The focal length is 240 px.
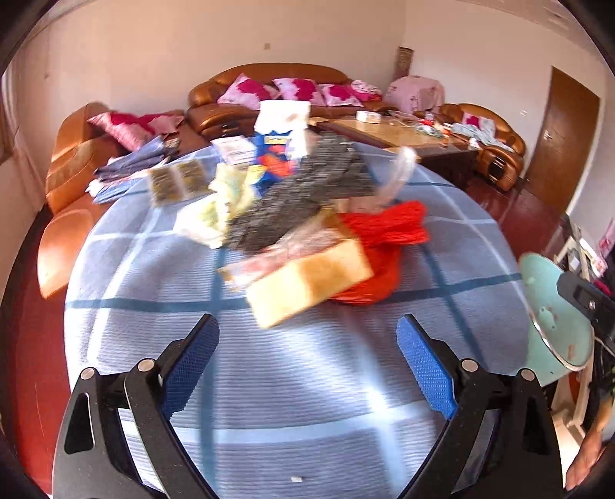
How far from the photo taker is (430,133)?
1387mm

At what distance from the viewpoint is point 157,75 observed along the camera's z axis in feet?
4.948

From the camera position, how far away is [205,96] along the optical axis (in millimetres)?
1736

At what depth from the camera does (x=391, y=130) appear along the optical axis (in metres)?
1.287

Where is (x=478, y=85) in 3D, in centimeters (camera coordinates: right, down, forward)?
(254.7, -248.7, 214.8)

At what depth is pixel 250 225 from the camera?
18.0cm

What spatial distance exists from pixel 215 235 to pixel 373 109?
2708 millimetres

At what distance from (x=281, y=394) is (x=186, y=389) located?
0.074 meters

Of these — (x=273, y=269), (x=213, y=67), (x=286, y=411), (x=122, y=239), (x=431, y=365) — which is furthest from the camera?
(x=213, y=67)

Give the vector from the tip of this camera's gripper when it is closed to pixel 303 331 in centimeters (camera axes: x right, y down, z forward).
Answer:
(-0.3, 2.1, 3.0)

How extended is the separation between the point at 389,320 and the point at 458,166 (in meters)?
1.670

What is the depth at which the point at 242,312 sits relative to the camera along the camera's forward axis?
0.174 metres

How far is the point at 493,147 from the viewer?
181.4cm

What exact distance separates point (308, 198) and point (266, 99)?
2.184 metres

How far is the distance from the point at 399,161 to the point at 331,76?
2920mm

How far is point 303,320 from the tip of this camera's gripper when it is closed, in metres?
0.038

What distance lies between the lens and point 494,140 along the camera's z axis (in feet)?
6.223

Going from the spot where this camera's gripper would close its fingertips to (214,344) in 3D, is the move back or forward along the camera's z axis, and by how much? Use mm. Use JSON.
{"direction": "back", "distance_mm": 30}

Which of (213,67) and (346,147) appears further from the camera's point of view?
(213,67)

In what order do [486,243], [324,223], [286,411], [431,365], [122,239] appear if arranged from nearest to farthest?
[431,365]
[286,411]
[324,223]
[122,239]
[486,243]

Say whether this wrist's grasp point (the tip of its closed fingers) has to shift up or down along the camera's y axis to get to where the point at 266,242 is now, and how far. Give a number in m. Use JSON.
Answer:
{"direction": "up", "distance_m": 0.042}

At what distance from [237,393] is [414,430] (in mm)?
112

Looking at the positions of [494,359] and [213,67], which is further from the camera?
[213,67]

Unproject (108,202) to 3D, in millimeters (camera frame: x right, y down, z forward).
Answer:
(-788, -198, 676)

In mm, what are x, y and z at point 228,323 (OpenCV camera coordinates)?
(-60, 53, 167)

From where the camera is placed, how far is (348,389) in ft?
0.425

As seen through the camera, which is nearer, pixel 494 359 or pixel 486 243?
pixel 494 359
